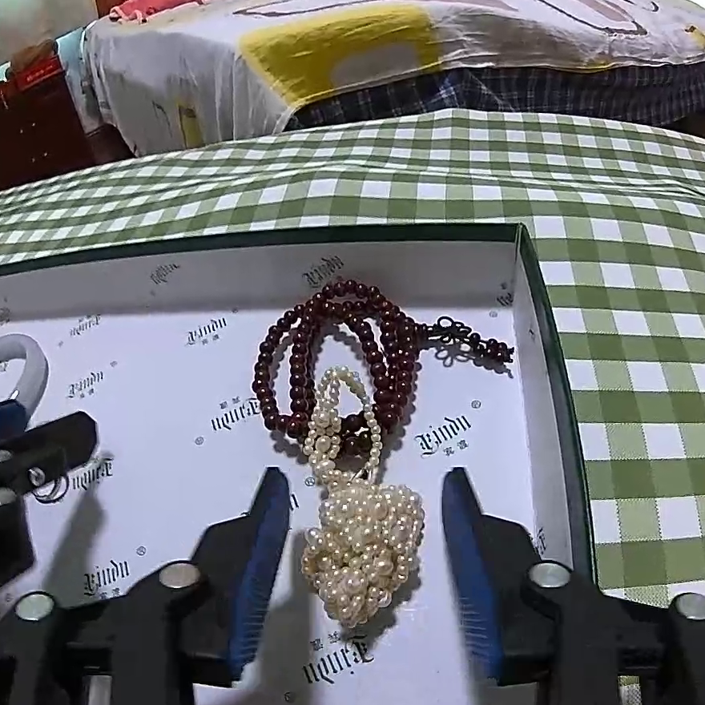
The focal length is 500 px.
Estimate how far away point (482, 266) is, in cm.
18.2
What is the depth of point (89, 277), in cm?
20.9
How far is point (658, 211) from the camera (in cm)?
22.1
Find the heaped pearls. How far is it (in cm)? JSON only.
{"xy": [367, 553], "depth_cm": 11.4}
